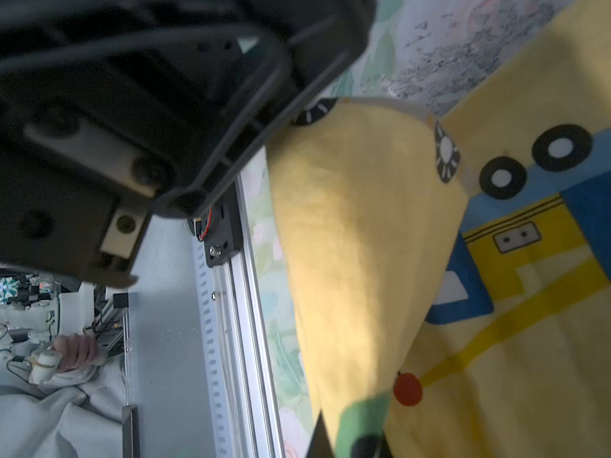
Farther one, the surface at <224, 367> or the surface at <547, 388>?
surface at <224, 367>
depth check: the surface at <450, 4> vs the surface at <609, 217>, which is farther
surface at <450, 4>
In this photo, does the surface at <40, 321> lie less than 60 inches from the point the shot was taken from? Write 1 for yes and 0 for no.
1
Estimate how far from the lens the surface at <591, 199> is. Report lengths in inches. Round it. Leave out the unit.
4
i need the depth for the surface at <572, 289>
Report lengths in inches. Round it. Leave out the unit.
4
